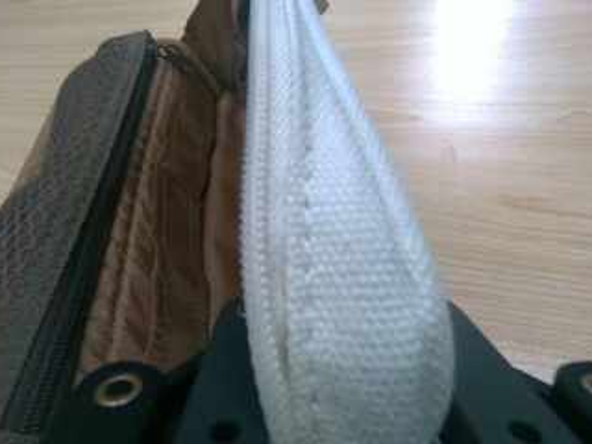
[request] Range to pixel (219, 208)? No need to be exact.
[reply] About 6 in.
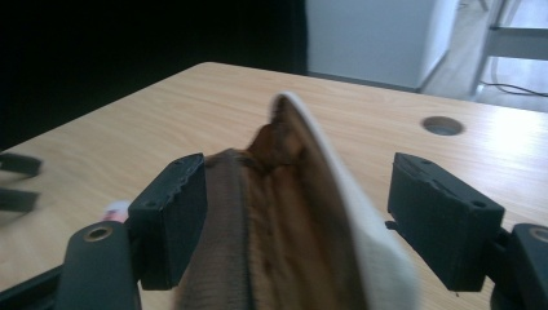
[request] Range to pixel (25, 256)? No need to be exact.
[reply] About 11 in.
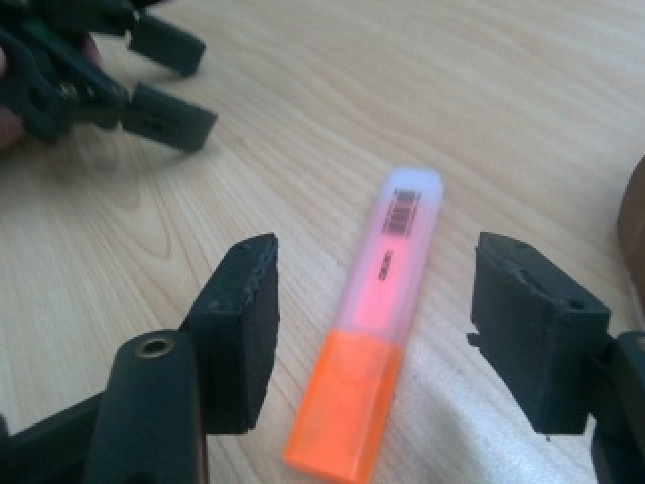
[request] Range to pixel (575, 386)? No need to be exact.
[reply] About 3 in.
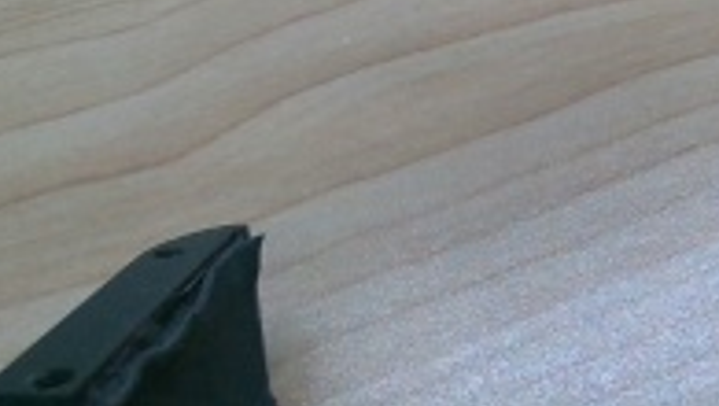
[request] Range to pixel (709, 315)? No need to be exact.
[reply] About 4 in.
